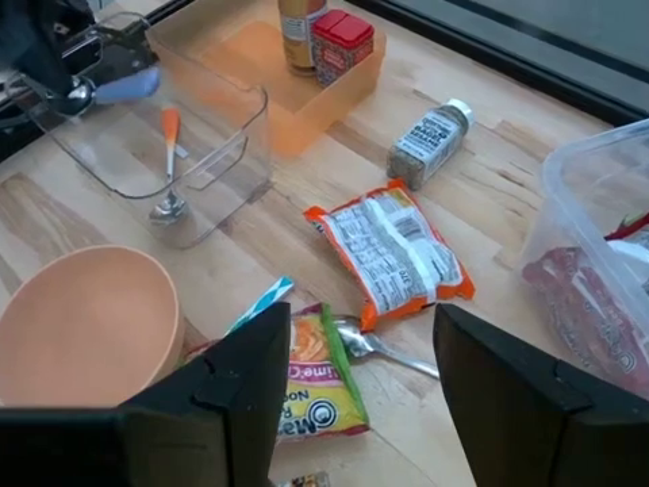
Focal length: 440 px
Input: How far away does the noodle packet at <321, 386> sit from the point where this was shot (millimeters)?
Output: About 339 millimeters.
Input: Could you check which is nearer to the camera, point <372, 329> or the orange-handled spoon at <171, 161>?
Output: Point <372, 329>, it seems.
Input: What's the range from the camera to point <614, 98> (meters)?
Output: I'd estimate 0.521 meters.
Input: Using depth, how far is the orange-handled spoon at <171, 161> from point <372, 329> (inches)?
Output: Approximately 12.2 inches.
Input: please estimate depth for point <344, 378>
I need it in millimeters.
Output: 351 millimeters.
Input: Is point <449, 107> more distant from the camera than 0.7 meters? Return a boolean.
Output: False
